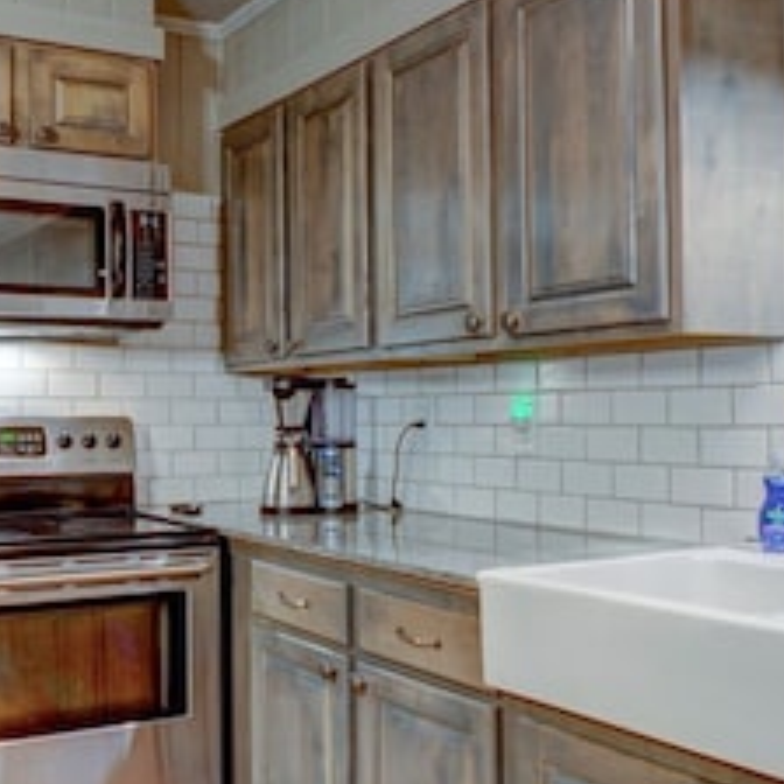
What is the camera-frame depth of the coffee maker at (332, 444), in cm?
341.4
